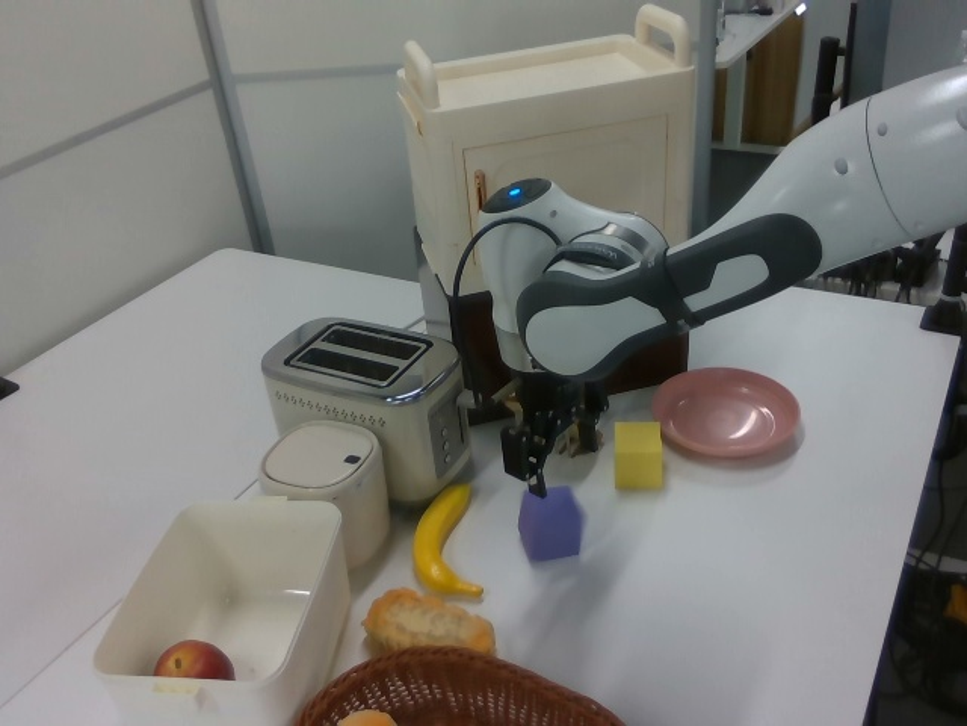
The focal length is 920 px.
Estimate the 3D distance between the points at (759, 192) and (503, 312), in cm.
28.8
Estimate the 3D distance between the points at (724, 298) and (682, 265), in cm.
4.0
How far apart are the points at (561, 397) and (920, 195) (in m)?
0.406
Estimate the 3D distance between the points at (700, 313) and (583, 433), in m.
0.369
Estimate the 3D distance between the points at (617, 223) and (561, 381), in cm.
18.3
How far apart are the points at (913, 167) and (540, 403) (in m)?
0.431
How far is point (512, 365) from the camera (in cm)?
91.7
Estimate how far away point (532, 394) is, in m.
0.934
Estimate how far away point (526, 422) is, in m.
0.963
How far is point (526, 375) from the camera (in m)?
0.928
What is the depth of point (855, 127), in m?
0.644
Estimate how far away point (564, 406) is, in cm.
94.1
